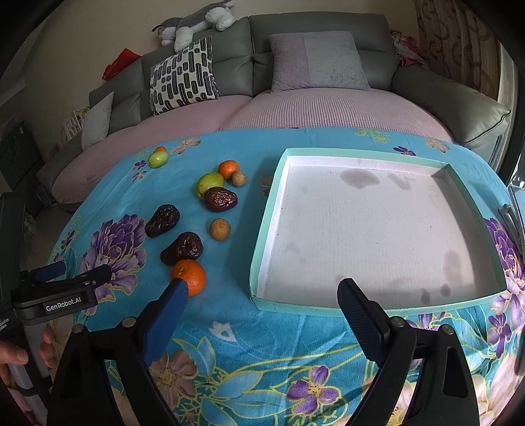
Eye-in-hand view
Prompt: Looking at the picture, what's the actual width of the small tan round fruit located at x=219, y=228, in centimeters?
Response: It's about 2.5cm across.

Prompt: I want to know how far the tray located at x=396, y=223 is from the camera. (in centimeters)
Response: It's 20.2cm away.

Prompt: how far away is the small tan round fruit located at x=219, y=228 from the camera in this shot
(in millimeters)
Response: Around 228mm.

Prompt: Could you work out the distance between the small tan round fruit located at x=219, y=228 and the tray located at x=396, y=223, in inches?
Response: Just about 8.3in.

